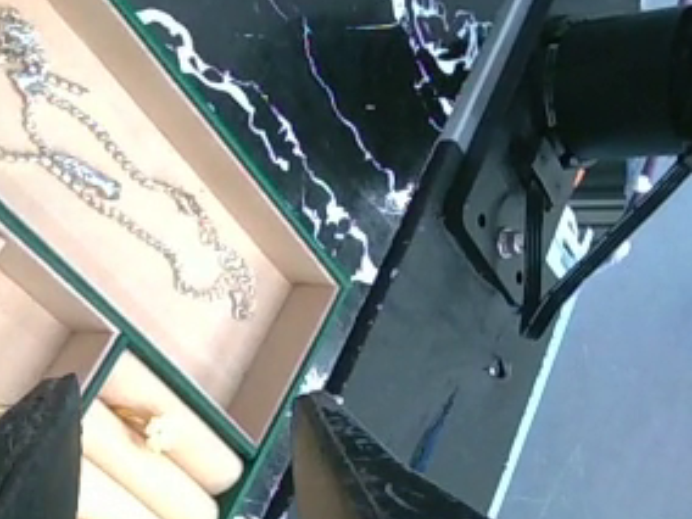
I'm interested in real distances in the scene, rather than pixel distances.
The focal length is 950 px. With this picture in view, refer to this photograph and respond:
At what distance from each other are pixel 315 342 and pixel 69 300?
9.4 centimetres

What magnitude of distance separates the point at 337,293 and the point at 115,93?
98 millimetres

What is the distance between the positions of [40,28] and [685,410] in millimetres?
488

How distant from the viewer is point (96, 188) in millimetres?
257

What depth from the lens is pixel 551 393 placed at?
47.4 cm

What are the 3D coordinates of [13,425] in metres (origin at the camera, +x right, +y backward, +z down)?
(-0.041, -0.113, 0.021)

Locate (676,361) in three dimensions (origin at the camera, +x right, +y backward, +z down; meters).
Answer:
(0.193, -0.596, 0.061)

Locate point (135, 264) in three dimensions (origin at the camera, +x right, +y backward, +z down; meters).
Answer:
(-0.061, -0.271, 0.001)

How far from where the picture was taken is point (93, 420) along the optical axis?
241 mm

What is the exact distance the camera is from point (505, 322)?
43.4 centimetres

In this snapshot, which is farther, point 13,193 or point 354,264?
point 354,264

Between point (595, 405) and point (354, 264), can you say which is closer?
point (354, 264)

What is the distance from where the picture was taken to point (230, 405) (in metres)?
0.300

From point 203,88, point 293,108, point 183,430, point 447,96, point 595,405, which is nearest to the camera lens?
point 183,430

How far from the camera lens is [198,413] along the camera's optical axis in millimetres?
270

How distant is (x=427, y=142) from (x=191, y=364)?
15.3cm

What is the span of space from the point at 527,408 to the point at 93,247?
0.257 m

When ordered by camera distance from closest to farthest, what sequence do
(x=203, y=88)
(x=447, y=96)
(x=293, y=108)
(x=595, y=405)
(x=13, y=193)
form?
(x=13, y=193) < (x=203, y=88) < (x=293, y=108) < (x=447, y=96) < (x=595, y=405)

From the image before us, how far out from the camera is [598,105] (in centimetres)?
42.0

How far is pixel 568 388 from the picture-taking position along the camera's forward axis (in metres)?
0.487

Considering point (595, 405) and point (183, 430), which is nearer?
point (183, 430)

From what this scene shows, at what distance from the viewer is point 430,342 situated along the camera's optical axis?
1.289 ft
